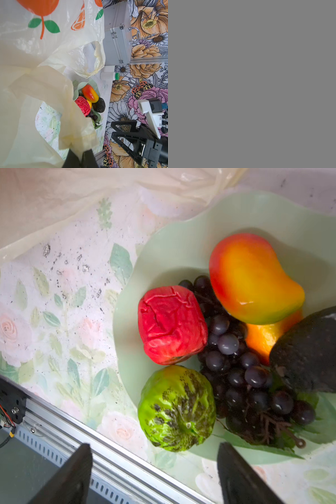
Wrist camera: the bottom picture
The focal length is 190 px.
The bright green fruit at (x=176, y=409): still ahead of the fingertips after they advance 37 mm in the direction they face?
yes
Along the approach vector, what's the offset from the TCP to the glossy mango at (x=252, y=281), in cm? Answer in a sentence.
In the gripper's forward direction, the gap from the tips to the glossy mango at (x=252, y=281) measures 7.5 cm.
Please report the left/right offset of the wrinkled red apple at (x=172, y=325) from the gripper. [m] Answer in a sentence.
The lateral shift required before the jaws line up with the wrinkled red apple at (x=172, y=325) is 0.017 m to the right.
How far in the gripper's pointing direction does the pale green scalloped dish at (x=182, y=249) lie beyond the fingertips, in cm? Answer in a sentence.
In the gripper's forward direction, the gap from the tips to the pale green scalloped dish at (x=182, y=249) measures 13.3 cm.
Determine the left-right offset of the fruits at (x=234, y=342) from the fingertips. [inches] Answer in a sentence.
The TCP must translate sideways to align with the fruits at (x=234, y=342), by 2.9 in to the right.
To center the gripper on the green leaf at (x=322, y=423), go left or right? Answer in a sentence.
Measured against the claw, the green leaf at (x=322, y=423) lies right.
